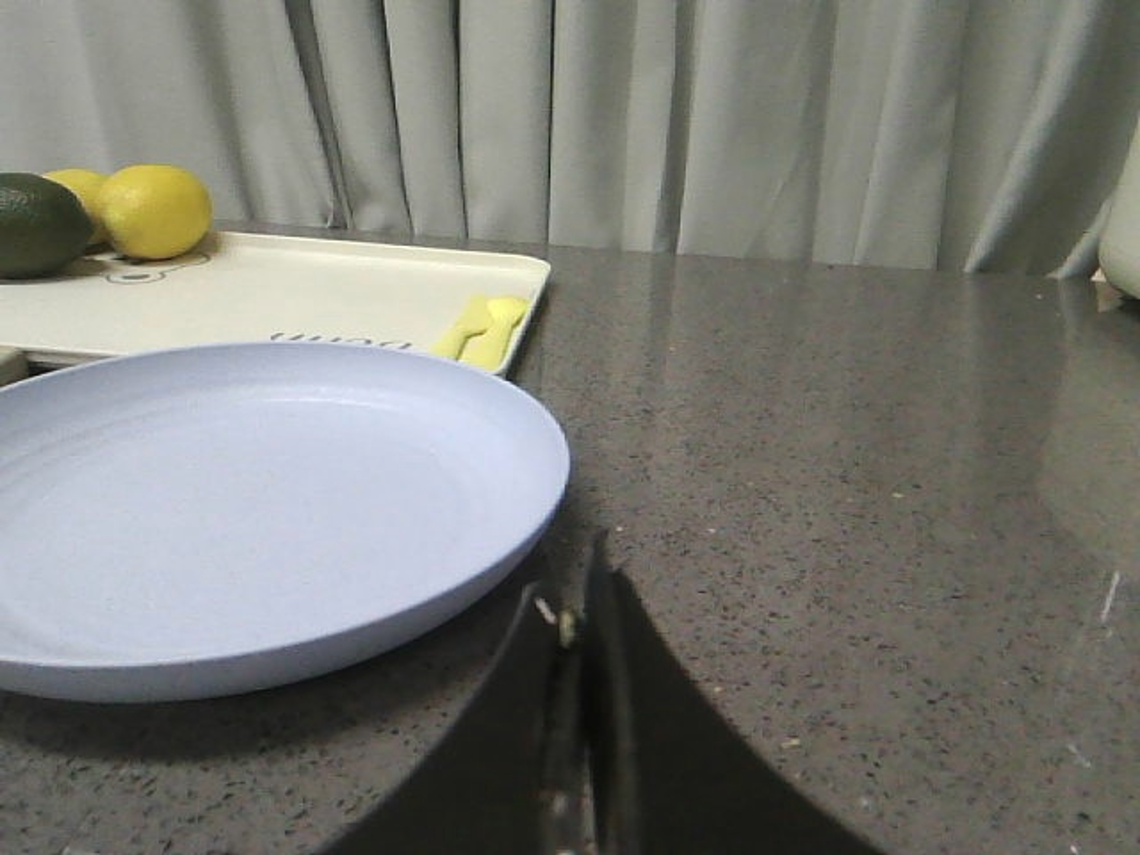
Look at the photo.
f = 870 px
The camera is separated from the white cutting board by 0.578 meters.
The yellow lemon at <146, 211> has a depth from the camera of 0.593 meters.
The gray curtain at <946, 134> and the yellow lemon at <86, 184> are 0.637 meters apart.
